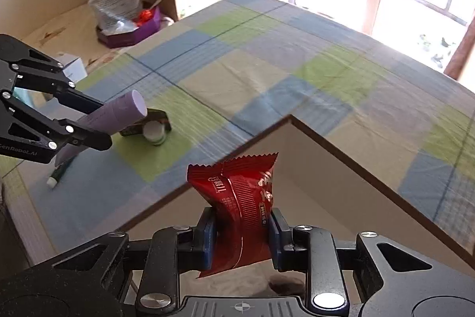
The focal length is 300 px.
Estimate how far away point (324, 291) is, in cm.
6.1
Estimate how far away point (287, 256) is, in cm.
9.4
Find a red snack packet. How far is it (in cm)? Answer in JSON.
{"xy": [237, 185], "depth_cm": 12.3}
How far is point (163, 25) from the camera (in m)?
1.230
